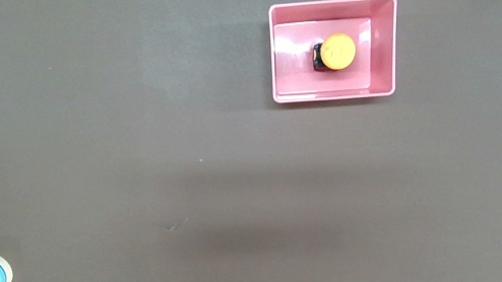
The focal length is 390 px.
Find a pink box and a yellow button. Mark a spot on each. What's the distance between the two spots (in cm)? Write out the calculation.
Pink box: at (300, 25), depth ≈ 50.8 cm
Yellow button: at (337, 47), depth ≈ 43.9 cm
Offset across the image ≈ 6.3 cm
Depth offset = 50.8 - 43.9 = 6.9 cm
Distance = sqrt(offset across the image^2 + depth offset^2) = sqrt(6.3^2 + 6.9^2) = 9.3 cm
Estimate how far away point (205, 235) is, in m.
0.586
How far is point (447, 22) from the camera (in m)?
0.509
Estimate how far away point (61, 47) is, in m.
0.523
